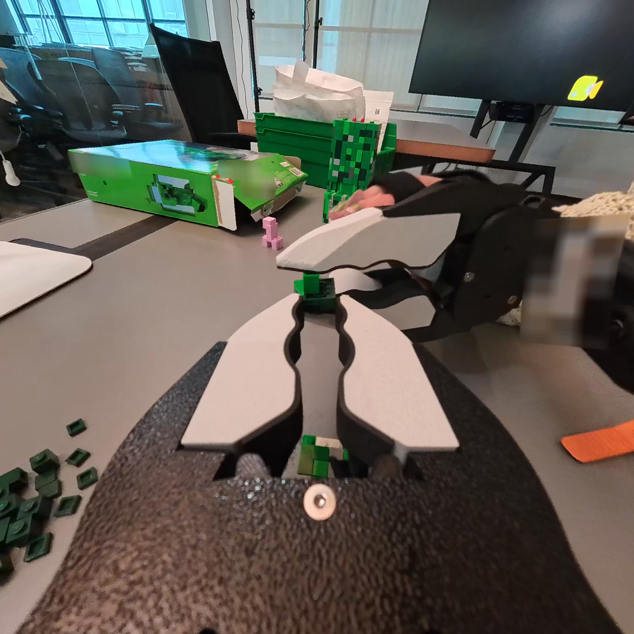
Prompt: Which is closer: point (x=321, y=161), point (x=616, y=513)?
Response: It's point (x=616, y=513).

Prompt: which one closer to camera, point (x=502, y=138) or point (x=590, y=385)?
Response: Point (x=590, y=385), I think.

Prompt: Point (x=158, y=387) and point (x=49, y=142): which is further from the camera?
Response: Point (x=49, y=142), it's more distant.

